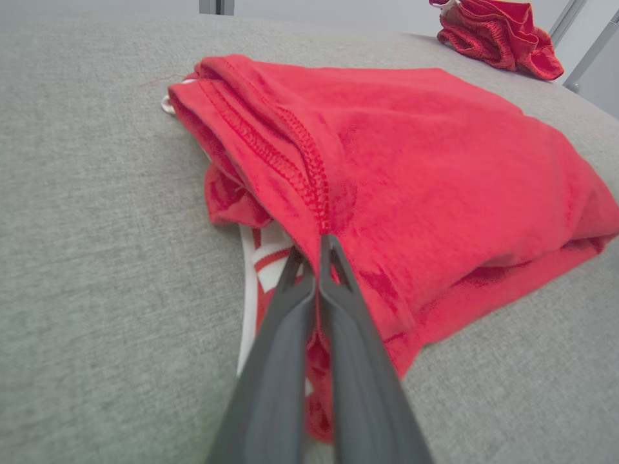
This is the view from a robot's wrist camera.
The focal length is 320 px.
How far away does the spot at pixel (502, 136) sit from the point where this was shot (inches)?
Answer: 6.0 in
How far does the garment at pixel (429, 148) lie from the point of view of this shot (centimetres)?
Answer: 13.9 cm
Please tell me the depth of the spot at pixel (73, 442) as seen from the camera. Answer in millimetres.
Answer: 84 mm
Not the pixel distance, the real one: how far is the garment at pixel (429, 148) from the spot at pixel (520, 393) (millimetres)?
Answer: 109 mm
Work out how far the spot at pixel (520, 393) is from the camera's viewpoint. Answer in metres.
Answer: 0.122 m
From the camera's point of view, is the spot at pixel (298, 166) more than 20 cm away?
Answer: no
